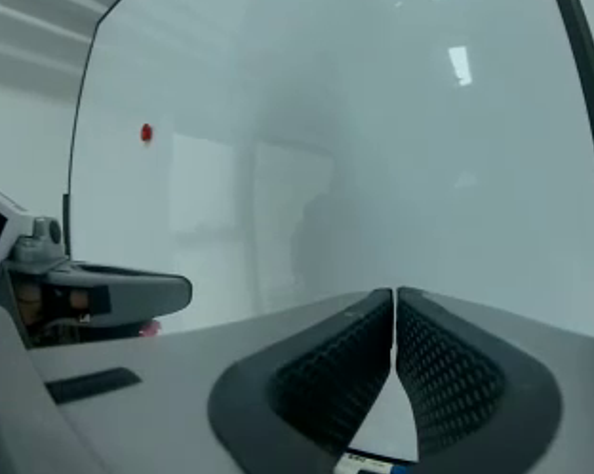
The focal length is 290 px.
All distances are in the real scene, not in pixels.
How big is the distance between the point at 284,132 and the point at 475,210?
0.196 meters

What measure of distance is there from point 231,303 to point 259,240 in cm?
8.9

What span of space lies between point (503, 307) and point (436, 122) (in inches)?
5.97

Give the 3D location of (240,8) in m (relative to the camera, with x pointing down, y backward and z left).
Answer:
(-0.295, -0.325, 0.099)

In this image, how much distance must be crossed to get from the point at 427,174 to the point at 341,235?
0.300 ft

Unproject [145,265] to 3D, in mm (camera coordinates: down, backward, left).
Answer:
(53, -481, 240)

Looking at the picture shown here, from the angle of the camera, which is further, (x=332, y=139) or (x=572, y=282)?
(x=332, y=139)

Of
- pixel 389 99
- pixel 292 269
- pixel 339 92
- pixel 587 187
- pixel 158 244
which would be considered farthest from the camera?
pixel 158 244

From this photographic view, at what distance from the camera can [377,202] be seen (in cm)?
23.0

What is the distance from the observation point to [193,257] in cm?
39.2

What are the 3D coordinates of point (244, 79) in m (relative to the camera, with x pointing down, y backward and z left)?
(-0.179, -0.318, 0.072)

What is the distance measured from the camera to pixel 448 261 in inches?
7.92

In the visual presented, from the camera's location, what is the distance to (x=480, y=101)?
0.167 m

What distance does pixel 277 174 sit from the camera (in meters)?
0.294

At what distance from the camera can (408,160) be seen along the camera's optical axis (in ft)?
0.688

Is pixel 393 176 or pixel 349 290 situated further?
pixel 349 290

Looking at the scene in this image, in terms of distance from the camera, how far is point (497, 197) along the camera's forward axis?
6.76 inches

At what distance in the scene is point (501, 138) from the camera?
0.163 metres

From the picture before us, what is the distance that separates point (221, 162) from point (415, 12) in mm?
269

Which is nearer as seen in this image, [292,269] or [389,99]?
[389,99]

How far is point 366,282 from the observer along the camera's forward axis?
0.245m

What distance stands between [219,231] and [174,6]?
44.2 centimetres

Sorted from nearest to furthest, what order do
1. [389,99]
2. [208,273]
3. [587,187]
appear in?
[587,187] → [389,99] → [208,273]
